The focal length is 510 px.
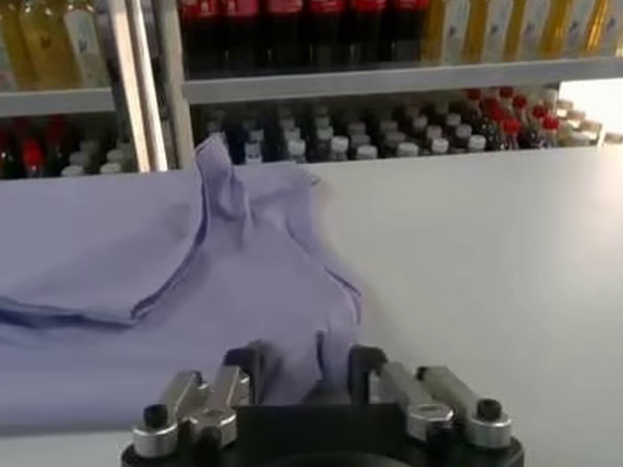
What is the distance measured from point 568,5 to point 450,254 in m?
0.796

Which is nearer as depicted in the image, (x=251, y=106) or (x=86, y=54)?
(x=86, y=54)

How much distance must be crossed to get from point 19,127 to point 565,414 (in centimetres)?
109.6

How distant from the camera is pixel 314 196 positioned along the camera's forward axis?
36.1 centimetres

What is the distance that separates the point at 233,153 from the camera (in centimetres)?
103.0

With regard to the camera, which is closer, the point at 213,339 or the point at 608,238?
the point at 213,339

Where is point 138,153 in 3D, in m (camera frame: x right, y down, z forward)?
(-0.275, -0.126, 0.800)

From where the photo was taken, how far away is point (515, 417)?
0.691 ft

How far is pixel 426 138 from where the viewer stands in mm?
1059

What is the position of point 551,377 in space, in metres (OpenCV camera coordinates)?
(0.108, 0.065, 0.229)

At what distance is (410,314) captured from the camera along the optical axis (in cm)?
26.3

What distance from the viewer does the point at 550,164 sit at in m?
0.410

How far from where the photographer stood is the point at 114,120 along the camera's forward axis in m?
1.082

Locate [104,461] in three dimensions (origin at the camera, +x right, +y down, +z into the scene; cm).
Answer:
(-8.0, 8.8, 19.0)

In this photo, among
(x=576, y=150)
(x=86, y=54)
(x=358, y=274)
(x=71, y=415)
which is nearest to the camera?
(x=71, y=415)

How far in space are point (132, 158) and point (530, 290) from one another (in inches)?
27.43

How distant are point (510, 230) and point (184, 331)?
8.36 inches

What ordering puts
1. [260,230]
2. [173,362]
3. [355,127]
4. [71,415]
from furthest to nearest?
[355,127] → [260,230] → [173,362] → [71,415]

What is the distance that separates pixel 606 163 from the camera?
413 millimetres

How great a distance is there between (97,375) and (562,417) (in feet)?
0.692

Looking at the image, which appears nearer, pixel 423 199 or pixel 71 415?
pixel 71 415

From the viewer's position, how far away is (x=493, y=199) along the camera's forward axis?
1.190 feet

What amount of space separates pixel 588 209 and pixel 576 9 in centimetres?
71.3
